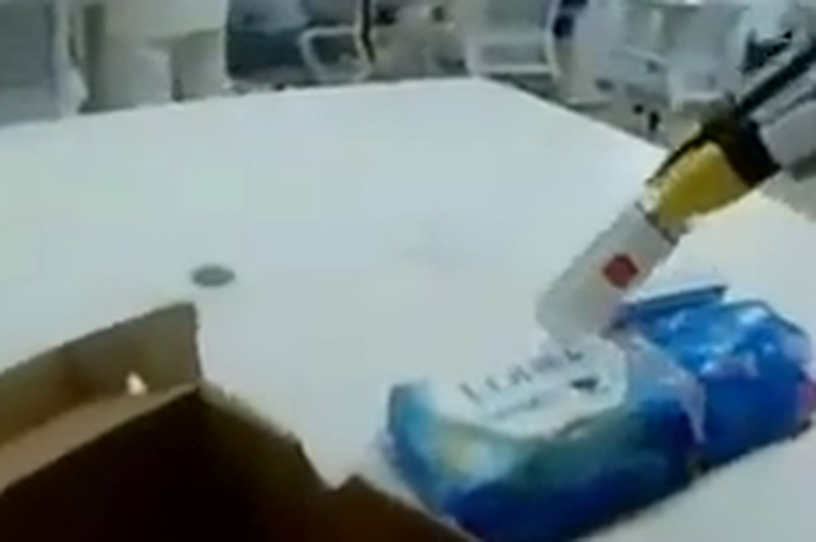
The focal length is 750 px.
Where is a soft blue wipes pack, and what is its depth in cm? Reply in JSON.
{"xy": [544, 449], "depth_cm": 34.4}
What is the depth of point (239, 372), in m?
0.477
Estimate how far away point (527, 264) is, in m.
0.647
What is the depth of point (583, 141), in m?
1.016
